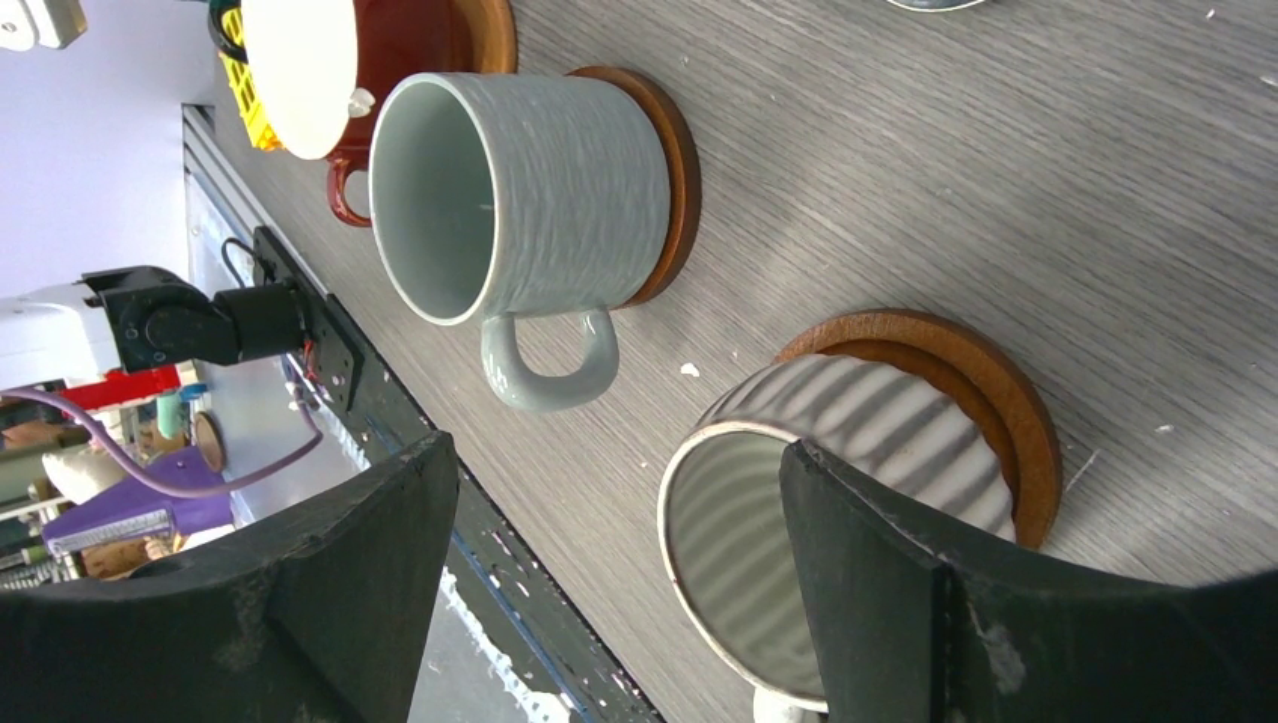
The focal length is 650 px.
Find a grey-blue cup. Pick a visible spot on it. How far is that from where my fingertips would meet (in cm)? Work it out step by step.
Where the fingertips would meet: at (618, 448), depth ≈ 14.9 cm
Grey-blue cup: at (517, 166), depth ≈ 21.7 cm
Forward = object depth - fingertip depth = 21.7 - 14.9 = 6.8 cm
Right of the fingertips ≈ -3.5 cm
Down from the fingertips ≈ -8.6 cm
Straight-line distance = √(forward² + right² + down²) = √(6.8² + (-3.5)² + (-8.6)²) = 11.5 cm
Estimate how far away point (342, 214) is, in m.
0.327
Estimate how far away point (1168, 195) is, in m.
0.172
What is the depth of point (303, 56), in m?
0.302
